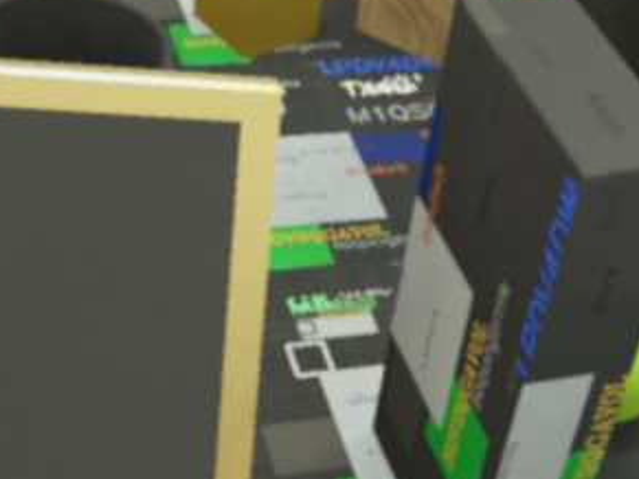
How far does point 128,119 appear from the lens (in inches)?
14.27

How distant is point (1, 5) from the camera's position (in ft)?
1.854

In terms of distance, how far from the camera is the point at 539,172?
0.409 m

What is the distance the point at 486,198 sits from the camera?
0.444m

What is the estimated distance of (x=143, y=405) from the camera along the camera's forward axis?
0.393m

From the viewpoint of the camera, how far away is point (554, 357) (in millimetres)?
430

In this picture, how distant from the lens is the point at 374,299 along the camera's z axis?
2.052 ft

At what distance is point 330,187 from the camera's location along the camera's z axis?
26.77 inches

